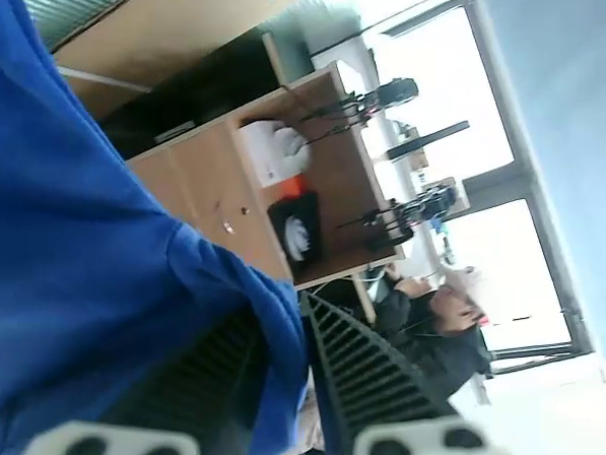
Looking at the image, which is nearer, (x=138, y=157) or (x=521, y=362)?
(x=138, y=157)

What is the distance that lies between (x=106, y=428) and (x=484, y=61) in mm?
2468

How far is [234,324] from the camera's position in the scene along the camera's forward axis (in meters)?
0.115

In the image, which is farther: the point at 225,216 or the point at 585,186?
the point at 585,186

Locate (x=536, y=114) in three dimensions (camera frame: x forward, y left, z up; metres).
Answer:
(2.041, -1.051, 0.509)

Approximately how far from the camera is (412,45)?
241.5cm

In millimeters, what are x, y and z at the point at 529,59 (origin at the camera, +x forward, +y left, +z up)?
(2020, -1006, 746)

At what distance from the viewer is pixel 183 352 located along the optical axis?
10.3 cm

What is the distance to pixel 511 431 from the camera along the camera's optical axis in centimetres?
236.0

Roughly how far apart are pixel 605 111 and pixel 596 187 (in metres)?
0.326

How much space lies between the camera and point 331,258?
4.480 ft

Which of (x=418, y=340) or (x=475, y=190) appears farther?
(x=475, y=190)

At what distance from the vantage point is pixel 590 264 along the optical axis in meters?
2.040

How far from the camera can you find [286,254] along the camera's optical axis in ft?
4.216

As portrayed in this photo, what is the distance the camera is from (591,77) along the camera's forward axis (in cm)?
192.9

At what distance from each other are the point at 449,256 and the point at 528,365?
2.282 ft

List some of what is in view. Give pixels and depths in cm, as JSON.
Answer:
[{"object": "wooden cabinet", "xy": [229, 184], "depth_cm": 126.4}]

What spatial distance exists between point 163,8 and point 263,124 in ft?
1.363
